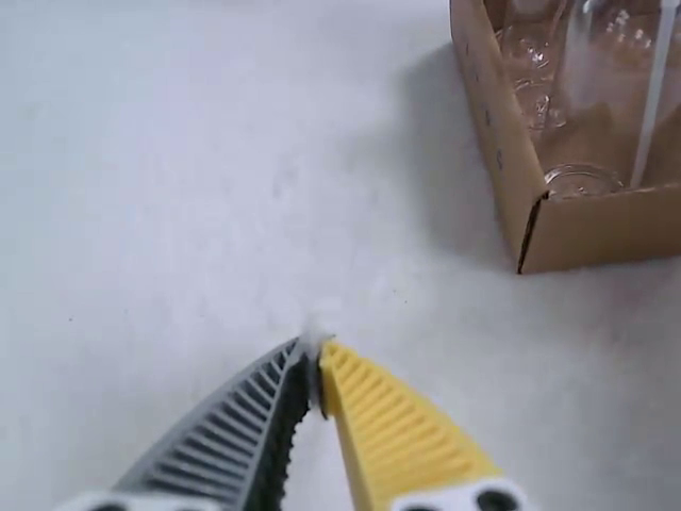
> Depth estimate for the spot at (52,134), please. [cm]
Roughly 29.7 cm from the viewpoint.
> the depth at the spot at (660,463) (cm)?
It's roughly 15.1 cm from the lens.
> When you look at this photo, can you tell me which of the two, the spot at (11,427) or the spot at (370,102), is positioned farther away from the camera that took it?
The farther one is the spot at (370,102).
> What's the distance to the spot at (48,418) from the camera position (cm)?
About 20.0 cm from the camera.
> Do you think the spot at (59,33) or the spot at (470,475) is closer to the camera?
Closer: the spot at (470,475)
